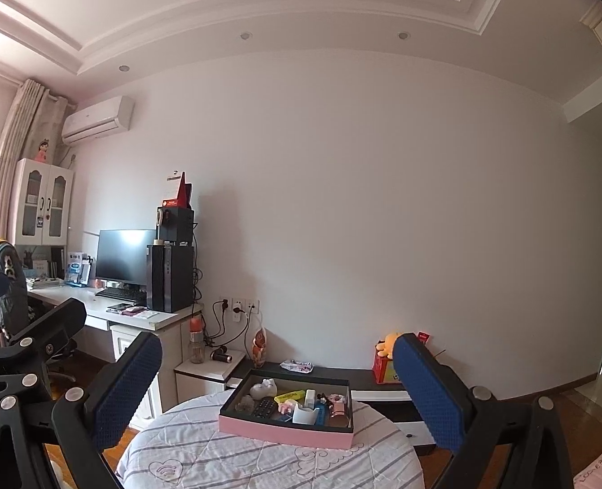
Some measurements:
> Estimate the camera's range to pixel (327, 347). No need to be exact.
Approximately 1.6 metres.
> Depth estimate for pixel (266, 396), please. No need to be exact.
Approximately 0.6 metres.
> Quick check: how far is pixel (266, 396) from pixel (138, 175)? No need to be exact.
Approximately 1.9 metres.
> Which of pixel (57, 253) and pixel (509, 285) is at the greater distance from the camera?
Pixel (57, 253).
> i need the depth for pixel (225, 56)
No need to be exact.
Approximately 1.8 metres.
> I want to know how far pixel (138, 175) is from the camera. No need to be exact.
Approximately 1.8 metres.
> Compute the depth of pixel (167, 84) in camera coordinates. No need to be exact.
Approximately 1.8 metres.
